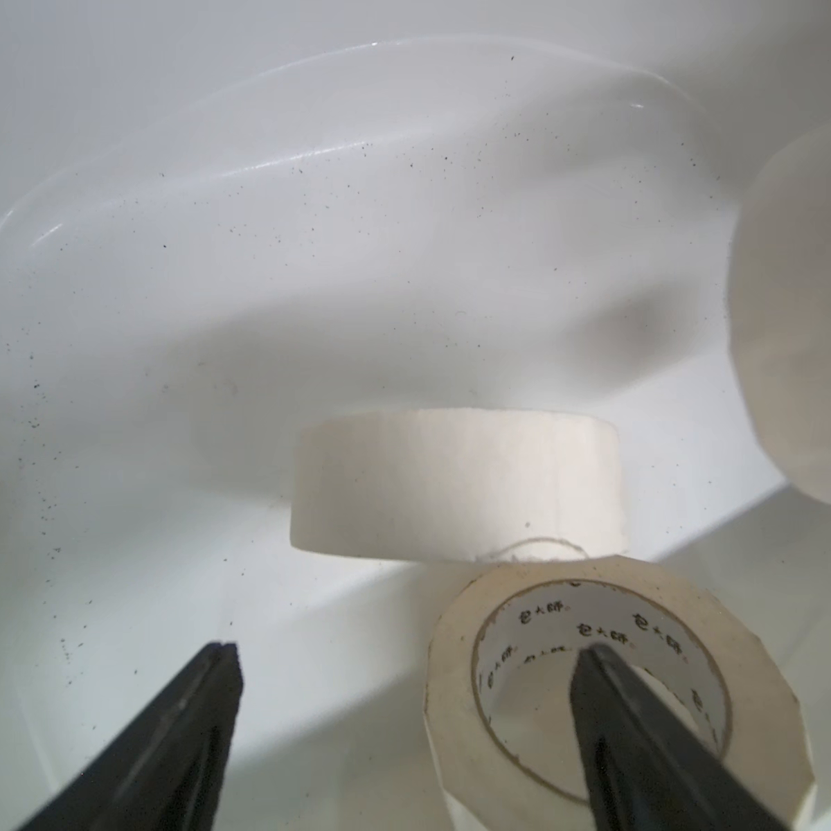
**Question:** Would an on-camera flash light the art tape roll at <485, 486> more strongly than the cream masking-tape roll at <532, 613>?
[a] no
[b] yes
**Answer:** b

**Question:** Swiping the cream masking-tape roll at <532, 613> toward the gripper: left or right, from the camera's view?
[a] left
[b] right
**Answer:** a

